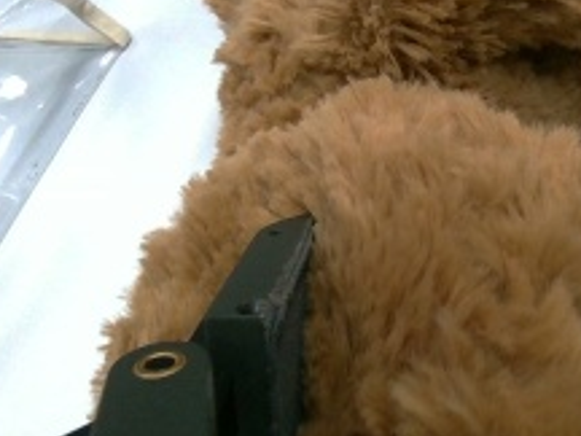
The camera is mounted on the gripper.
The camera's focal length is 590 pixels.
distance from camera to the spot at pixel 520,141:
4.3 in
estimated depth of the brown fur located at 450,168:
3.9 in
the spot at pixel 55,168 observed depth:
11.6 in
